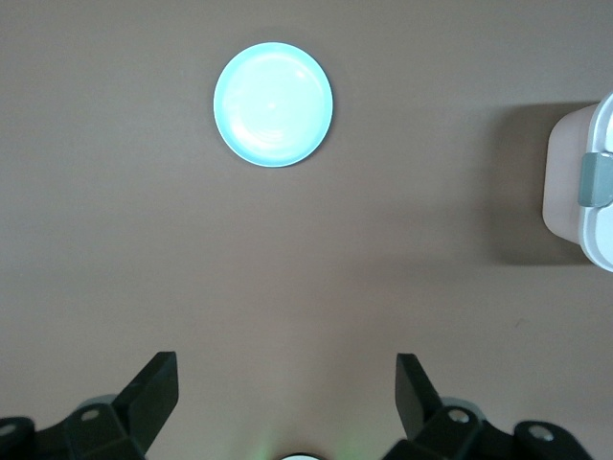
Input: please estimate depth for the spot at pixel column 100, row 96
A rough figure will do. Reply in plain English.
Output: The distance from the camera to the spot at pixel column 100, row 96 is 24 inches.
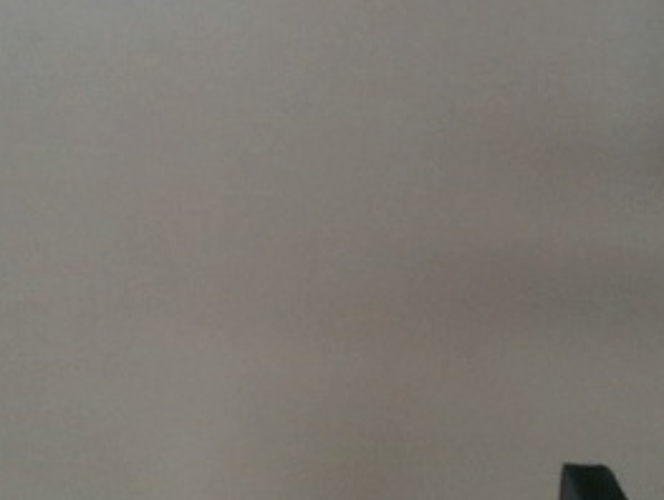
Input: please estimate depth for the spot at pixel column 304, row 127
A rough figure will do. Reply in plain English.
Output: The distance from the camera to the spot at pixel column 304, row 127 is 25 inches.
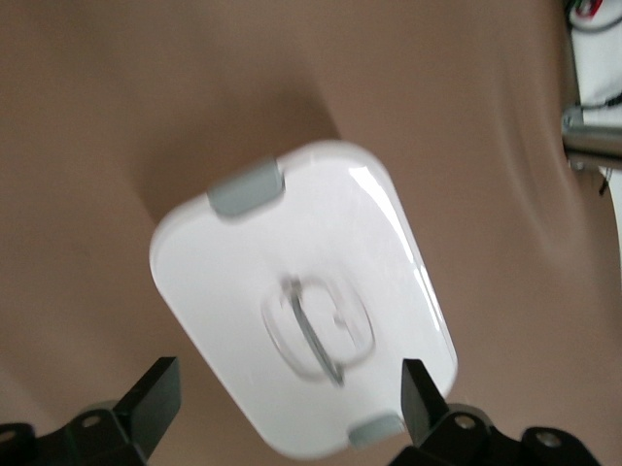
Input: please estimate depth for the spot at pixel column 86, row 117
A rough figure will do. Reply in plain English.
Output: The distance from the camera to the spot at pixel column 86, row 117 is 17 inches.
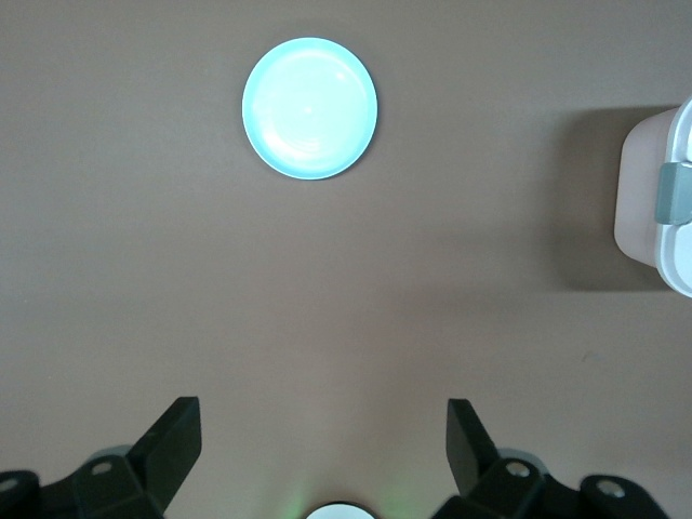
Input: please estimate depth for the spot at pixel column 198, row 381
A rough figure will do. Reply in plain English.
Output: The distance from the camera to the spot at pixel column 198, row 381 is 27 inches.
